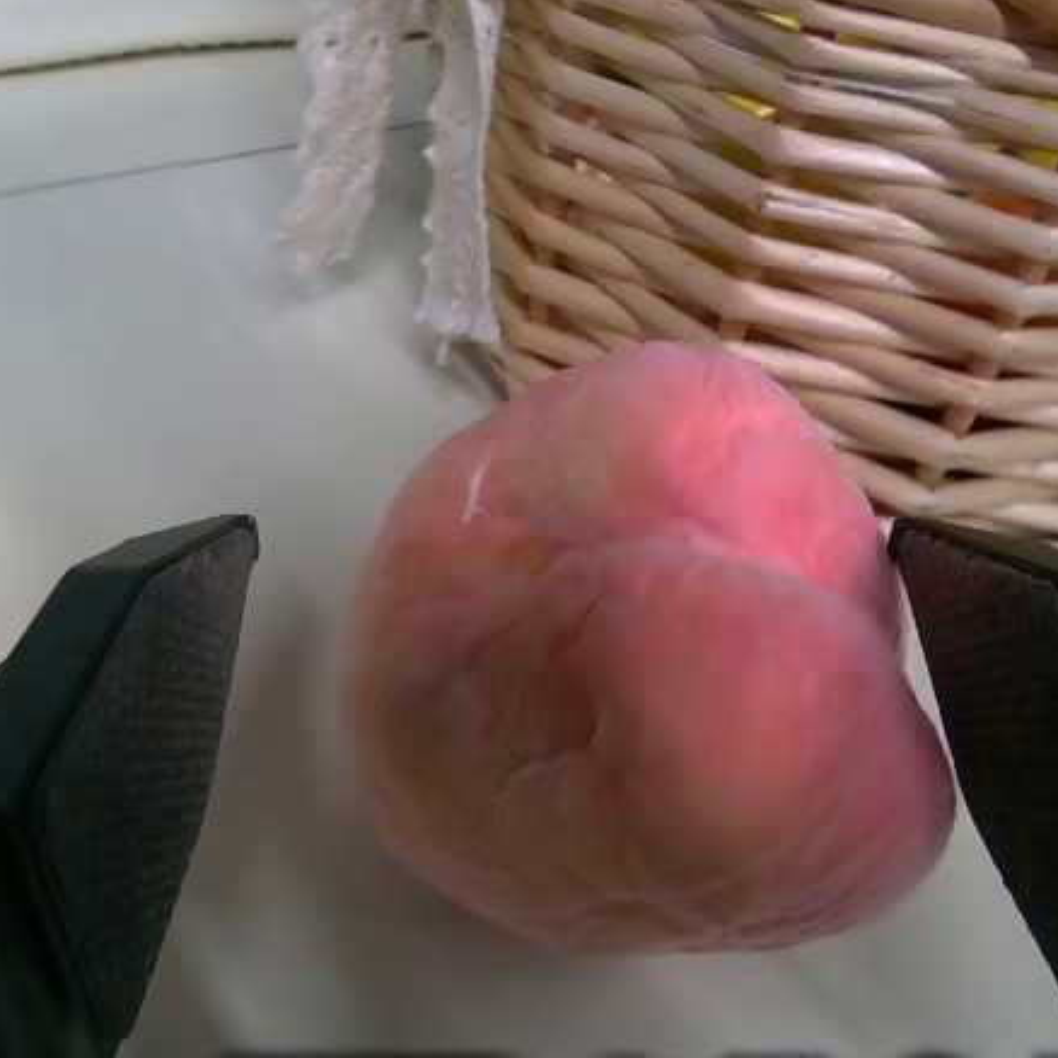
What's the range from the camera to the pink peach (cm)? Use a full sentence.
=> From the viewpoint of this photo, the pink peach is 7.2 centimetres away.
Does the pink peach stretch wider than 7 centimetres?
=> no
